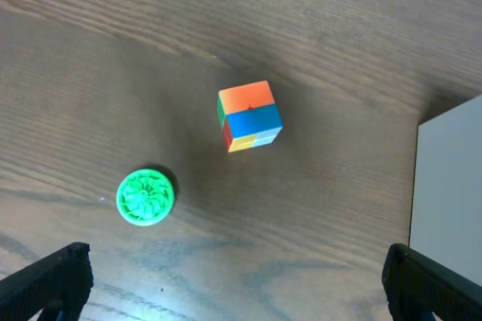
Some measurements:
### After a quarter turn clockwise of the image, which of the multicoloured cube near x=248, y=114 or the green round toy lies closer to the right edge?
The multicoloured cube

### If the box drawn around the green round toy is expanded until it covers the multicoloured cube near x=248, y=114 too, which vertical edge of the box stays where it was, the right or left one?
Left

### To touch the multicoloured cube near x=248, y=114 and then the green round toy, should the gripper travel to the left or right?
Left

